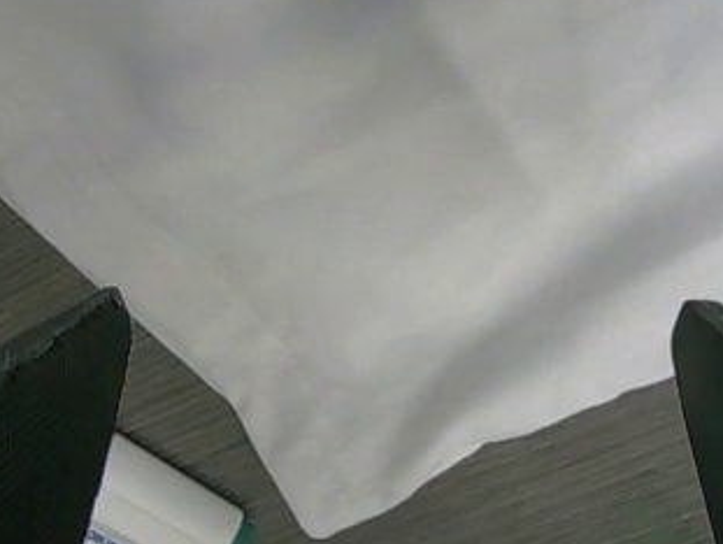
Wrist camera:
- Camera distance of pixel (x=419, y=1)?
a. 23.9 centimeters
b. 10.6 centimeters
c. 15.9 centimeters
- c.
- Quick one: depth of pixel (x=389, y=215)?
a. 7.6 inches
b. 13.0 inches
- a.
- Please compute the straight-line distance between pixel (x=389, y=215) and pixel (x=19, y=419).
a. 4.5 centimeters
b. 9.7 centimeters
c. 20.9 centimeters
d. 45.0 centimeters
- b.
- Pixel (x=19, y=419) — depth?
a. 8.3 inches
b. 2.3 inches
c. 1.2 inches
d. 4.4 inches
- d.
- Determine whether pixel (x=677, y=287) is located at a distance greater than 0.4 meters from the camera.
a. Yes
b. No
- b.
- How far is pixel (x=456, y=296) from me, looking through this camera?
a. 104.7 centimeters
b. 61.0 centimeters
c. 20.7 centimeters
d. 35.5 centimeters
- c.
